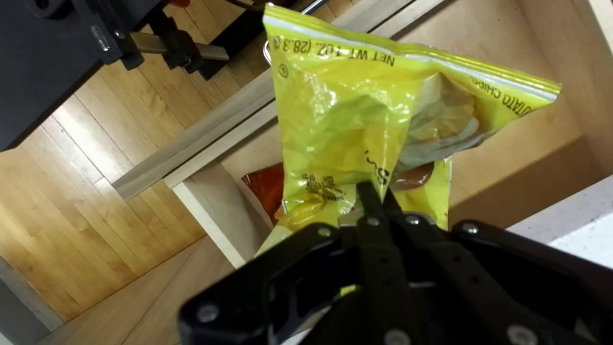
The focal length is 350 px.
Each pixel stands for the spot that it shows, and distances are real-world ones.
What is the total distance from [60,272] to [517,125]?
5.795 ft

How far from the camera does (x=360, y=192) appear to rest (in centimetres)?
15.8

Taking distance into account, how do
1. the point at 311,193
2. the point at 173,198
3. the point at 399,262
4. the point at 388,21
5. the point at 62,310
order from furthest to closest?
the point at 62,310 > the point at 173,198 > the point at 388,21 > the point at 311,193 > the point at 399,262

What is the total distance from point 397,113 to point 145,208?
1414mm

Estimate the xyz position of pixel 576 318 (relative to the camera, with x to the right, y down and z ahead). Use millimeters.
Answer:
(71, 39, 94)

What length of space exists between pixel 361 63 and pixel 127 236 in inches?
59.35

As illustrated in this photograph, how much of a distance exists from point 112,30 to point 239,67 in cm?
95.6

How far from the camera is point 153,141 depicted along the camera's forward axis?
4.226 ft

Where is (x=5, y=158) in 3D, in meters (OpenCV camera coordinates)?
(-1.165, -0.054, 1.352)

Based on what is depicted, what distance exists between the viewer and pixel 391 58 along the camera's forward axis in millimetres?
141

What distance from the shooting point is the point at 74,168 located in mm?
1345

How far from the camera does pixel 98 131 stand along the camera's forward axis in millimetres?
1292

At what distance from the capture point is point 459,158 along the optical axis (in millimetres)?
371

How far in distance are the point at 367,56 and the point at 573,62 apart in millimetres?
251

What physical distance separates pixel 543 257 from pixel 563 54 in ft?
0.902

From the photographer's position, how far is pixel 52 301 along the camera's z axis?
5.066 feet

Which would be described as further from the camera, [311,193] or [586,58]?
[586,58]

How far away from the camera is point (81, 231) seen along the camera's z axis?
142.4cm

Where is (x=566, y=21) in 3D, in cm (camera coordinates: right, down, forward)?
(20.1, -11.8, 27.4)

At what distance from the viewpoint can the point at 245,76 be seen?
1187mm

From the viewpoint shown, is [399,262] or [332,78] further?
[332,78]

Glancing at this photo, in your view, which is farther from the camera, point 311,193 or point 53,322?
point 53,322

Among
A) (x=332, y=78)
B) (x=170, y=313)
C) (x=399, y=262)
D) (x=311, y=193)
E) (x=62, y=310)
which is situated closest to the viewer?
(x=399, y=262)
